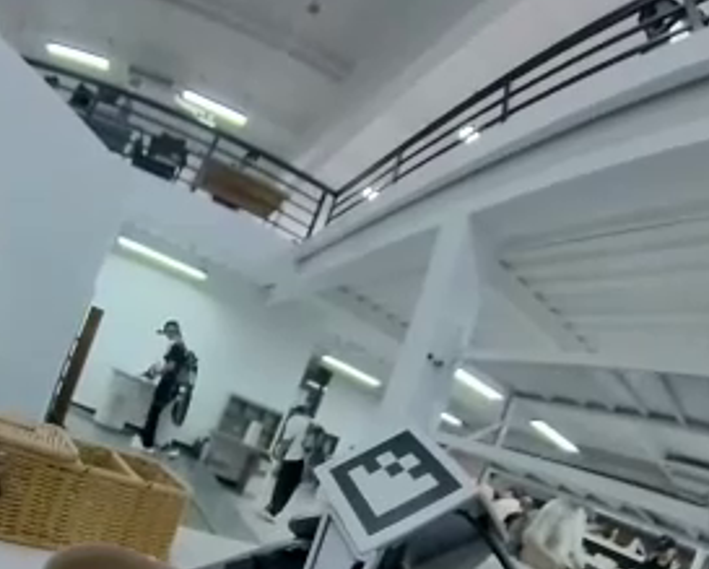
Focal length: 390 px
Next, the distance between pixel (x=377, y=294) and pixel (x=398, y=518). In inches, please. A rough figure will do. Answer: 186 in
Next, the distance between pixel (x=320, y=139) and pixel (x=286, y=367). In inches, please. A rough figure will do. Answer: 157 in
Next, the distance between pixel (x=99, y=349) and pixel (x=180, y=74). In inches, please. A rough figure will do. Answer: 212 in
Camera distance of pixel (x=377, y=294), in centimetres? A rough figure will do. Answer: 487 cm
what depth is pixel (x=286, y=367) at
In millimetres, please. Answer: 5591 mm
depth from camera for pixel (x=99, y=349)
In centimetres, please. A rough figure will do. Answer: 420 cm
